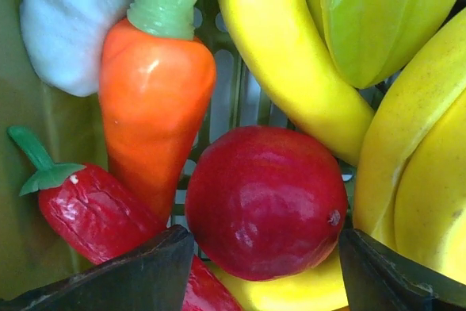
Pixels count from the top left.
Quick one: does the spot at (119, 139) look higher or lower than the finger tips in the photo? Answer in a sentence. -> In the photo, the spot at (119, 139) appears higher than the finger tips.
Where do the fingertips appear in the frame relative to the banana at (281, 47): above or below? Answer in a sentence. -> The fingertips appear below the banana at (281, 47) in the frame.
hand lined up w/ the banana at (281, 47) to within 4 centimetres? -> no
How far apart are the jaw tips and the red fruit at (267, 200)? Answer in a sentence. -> Right now, the red fruit at (267, 200) is 2.4 centimetres from the gripper tips.
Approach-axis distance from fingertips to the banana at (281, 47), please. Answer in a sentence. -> Along the gripper's pointing direction, the banana at (281, 47) lies ahead of the fingertips by 4.4 centimetres.
